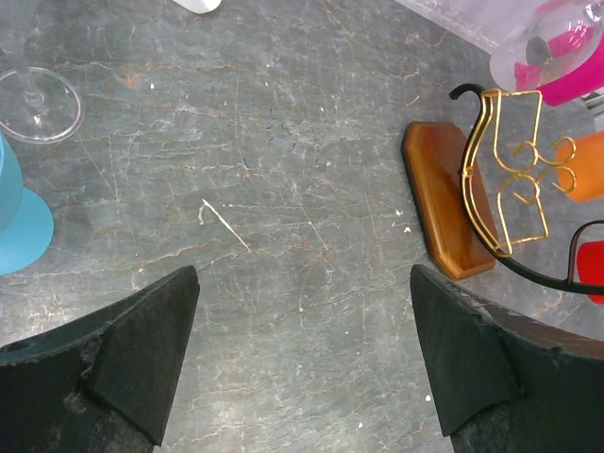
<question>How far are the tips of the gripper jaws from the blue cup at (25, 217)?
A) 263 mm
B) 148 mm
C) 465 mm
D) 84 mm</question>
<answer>A)</answer>
